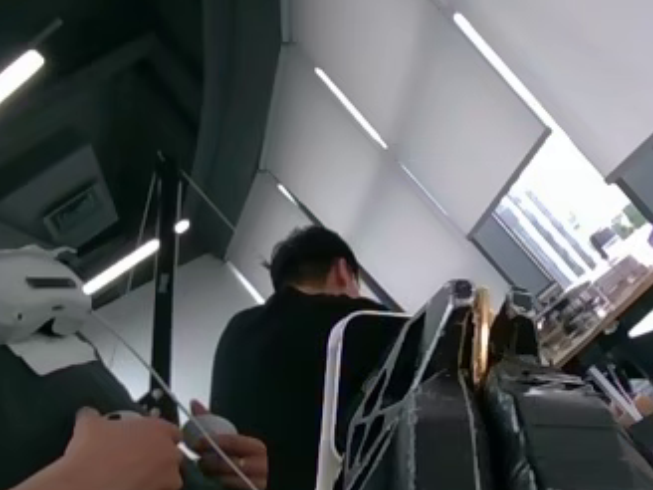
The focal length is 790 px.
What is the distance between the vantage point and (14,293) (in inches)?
29.46

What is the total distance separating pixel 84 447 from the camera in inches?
25.72

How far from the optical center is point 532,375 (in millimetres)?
82

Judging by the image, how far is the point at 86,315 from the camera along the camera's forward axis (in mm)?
805

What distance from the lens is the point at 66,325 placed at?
789 mm

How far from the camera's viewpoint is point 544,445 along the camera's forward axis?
65mm

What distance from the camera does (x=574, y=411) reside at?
0.234 ft

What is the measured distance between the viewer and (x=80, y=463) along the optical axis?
638 millimetres
